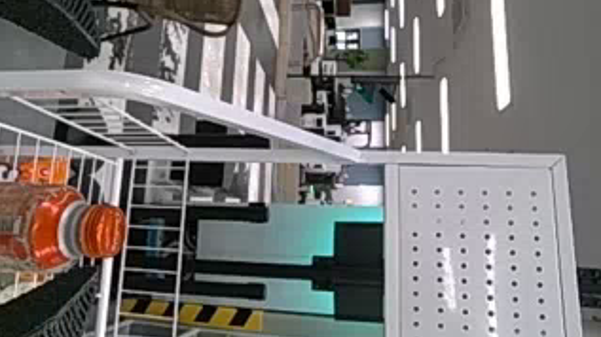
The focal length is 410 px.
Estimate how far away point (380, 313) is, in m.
1.351
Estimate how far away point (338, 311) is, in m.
1.395
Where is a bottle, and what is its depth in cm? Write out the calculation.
Position in the image: (8, 226)
Edge pixels: (24, 270), (28, 185)
Size in pixels = √((28 − 24)² + (270 − 185)²) = 85 px
Real size ≈ 6.0 cm
Depth = focal length × real size / size in pixels = 410 × 6.0 / 85 = 28.9 cm
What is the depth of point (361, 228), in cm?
145.4
